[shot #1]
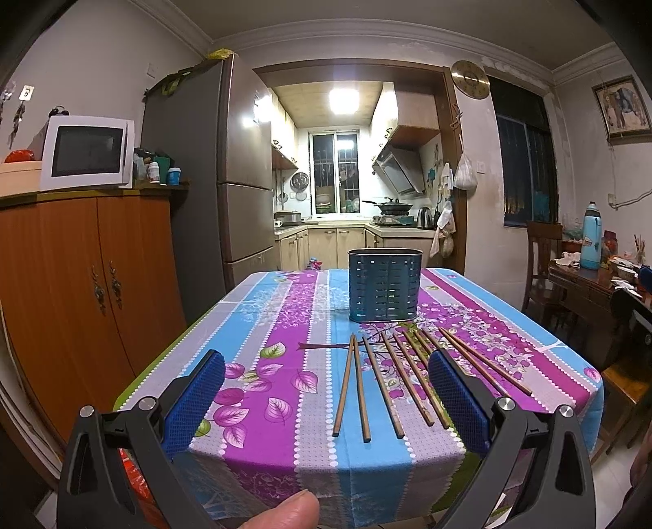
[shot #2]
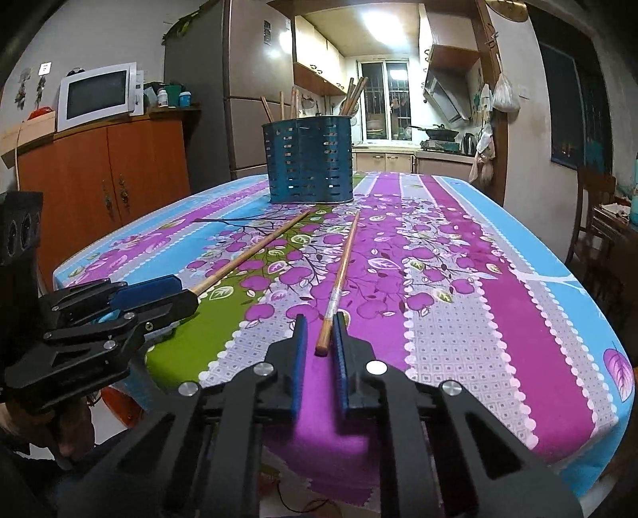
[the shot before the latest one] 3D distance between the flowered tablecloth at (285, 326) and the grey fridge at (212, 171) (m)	0.82
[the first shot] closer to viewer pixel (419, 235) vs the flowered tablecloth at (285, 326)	flowered tablecloth at (285, 326)
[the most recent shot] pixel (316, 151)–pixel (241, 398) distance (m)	0.35
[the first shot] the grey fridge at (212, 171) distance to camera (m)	0.94
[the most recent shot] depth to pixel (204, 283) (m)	0.17
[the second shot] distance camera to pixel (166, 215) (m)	0.44
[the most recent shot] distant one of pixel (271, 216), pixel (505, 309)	pixel (271, 216)
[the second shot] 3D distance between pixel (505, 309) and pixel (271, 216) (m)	0.30
